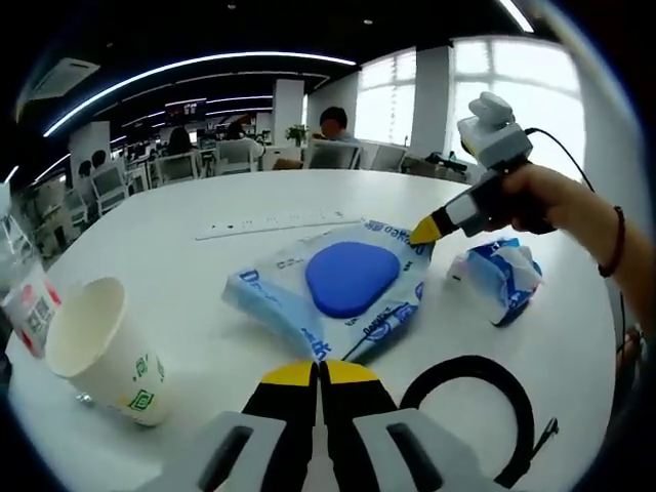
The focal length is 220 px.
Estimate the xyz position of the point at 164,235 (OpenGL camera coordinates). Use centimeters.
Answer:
(-28.9, 4.0, -30.4)

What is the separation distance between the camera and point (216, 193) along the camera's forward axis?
528 millimetres

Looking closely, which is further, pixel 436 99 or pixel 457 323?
pixel 436 99

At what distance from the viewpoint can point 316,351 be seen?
0.130 meters

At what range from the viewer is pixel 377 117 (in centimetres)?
327.1

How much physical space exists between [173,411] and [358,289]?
0.592 ft

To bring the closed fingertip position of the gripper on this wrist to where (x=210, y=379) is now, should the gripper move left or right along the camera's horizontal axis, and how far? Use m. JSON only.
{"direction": "left", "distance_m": 0.083}

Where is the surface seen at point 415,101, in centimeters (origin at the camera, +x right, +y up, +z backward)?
(128.5, 225.5, -233.8)

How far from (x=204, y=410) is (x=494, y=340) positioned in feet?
0.874

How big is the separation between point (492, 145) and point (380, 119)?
397.1 cm

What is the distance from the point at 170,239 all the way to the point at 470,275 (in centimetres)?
44.7

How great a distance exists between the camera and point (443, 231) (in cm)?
18.8

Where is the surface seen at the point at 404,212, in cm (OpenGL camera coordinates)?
(18.0, 10.4, -47.3)

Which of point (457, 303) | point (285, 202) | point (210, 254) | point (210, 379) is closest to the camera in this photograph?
point (210, 379)

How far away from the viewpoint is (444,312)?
0.203 m

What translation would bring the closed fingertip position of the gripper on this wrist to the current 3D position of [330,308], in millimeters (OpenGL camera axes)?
(5, 11, -42)

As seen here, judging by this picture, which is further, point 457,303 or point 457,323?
point 457,303

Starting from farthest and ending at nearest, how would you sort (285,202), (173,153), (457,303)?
(173,153) → (285,202) → (457,303)

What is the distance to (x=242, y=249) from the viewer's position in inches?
11.14

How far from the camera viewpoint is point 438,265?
282 millimetres

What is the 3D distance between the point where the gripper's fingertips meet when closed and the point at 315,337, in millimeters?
15

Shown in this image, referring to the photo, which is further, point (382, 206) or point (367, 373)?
point (382, 206)

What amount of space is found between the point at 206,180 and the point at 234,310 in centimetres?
69.9

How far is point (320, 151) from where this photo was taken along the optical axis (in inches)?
64.37

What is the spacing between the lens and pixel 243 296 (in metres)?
0.150

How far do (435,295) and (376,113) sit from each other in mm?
4148

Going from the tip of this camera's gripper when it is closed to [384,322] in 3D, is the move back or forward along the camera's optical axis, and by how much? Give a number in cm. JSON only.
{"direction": "forward", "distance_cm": 3.6}
